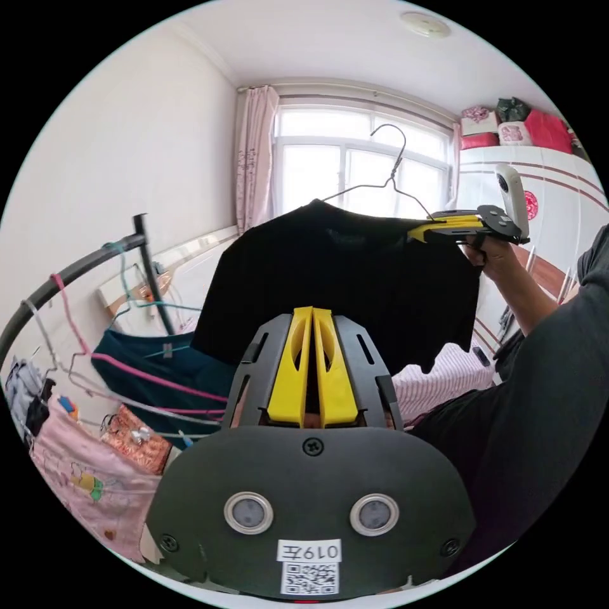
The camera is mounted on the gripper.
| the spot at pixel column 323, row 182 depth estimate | 2.5 m. |
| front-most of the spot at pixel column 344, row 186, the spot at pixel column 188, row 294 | The spot at pixel column 188, row 294. |
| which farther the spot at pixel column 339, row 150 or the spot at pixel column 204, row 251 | The spot at pixel column 339, row 150. |
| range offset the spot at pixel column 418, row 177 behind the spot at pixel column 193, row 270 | 0.9 m. |
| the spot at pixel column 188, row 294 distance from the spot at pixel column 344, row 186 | 2.7 m. |
